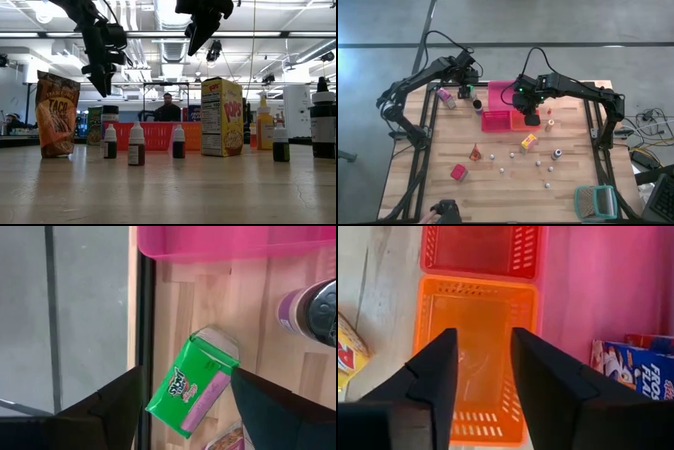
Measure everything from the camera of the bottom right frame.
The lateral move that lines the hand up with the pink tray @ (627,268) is 18.7 centimetres to the right.
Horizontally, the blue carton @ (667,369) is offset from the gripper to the right.
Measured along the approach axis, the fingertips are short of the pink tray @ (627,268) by 24.8 centimetres.
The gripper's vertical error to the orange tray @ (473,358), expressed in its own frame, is 12.5 centimetres down.
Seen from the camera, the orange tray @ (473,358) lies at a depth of 32.8 centimetres.
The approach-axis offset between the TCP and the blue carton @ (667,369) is 10.5 centimetres.
